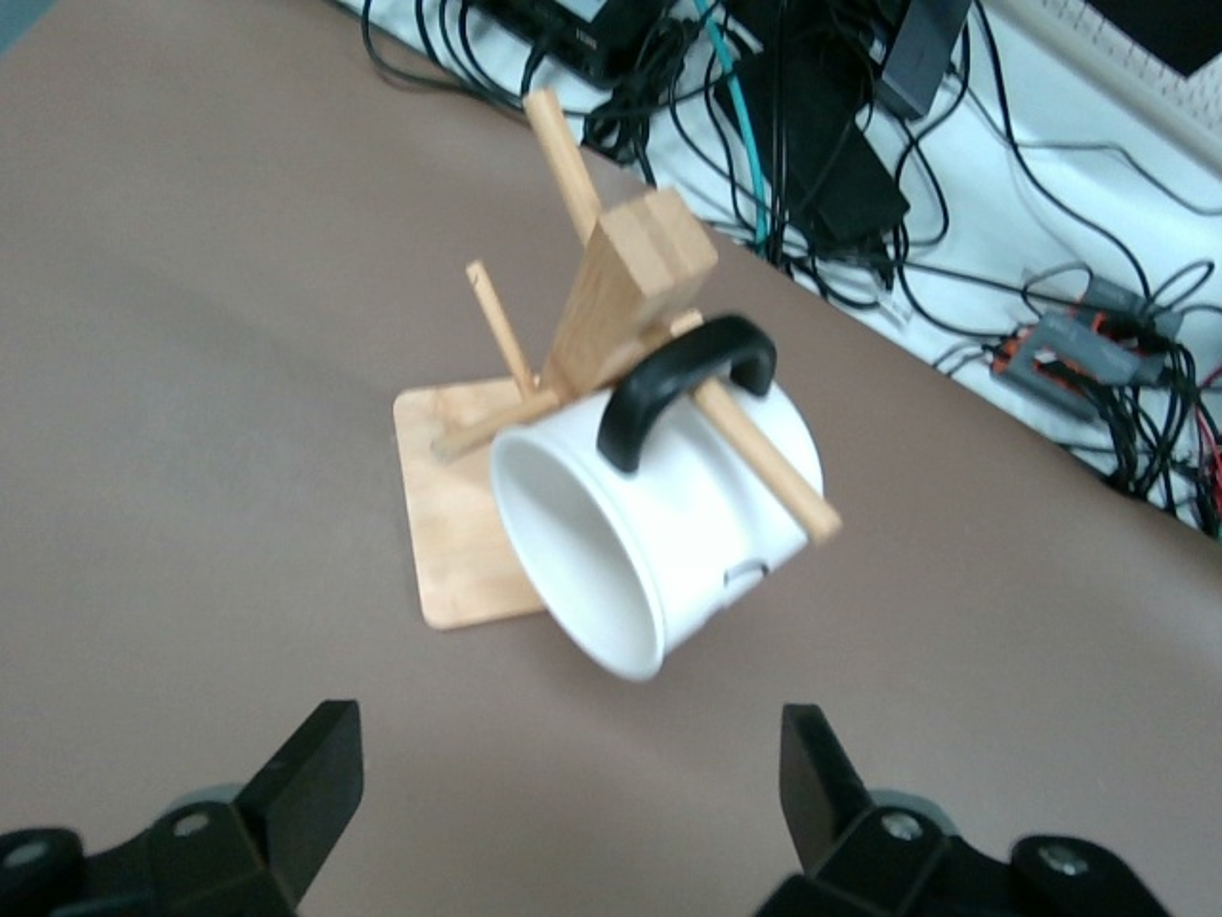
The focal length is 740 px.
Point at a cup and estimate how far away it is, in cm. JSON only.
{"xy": [642, 526], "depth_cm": 22.0}
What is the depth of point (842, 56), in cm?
63.0
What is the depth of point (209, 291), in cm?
50.4
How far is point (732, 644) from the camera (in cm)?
52.5
